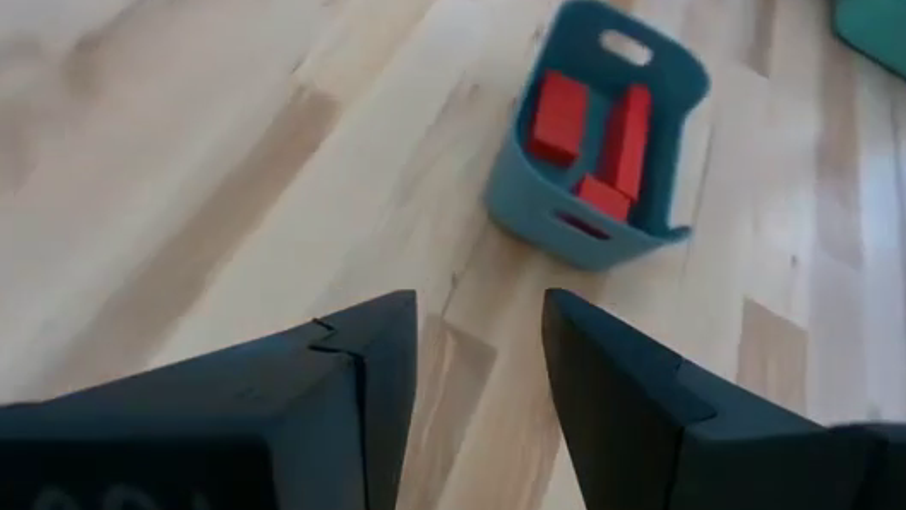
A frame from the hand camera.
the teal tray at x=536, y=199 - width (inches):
4
